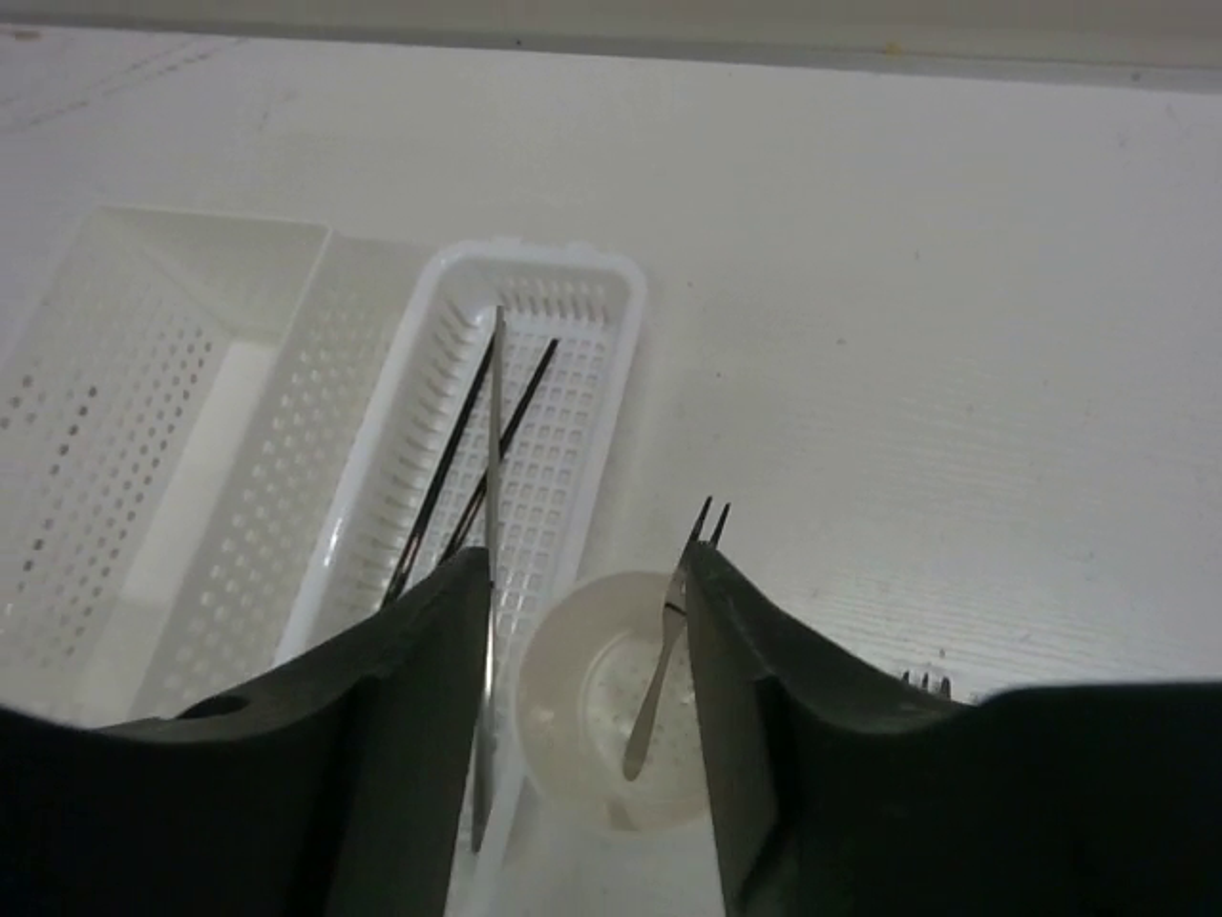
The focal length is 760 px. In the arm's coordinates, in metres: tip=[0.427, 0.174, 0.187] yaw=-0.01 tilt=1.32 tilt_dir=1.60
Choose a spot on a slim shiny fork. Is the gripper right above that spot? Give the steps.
Slim shiny fork: at (652, 702)
Going straight down, the gripper lands at: (673, 689)
Offset right in the picture ≈ -0.009 m
Offset up in the picture ≈ -0.005 m
Picture right, in the arm's axes = (cos(yaw), sin(yaw)) = (cos(-0.01), sin(-0.01)) = (1.000, -0.010)
Picture up, in the arm's axes = (-sin(yaw), cos(yaw)) = (0.010, 1.000)
Move = offset right × picture right + offset up × picture up = -0.009 × (1.000, -0.010) + (-0.005) × (0.010, 1.000) = (-0.009, -0.005) m
Target = tip + move = (0.427, 0.174) + (-0.009, -0.005) = (0.418, 0.169) m
Length of the move = √((-0.009)² + (-0.005)²) = 0.010 m
Lined up (within 0.02 m)? 0.010 < 0.02, so yes
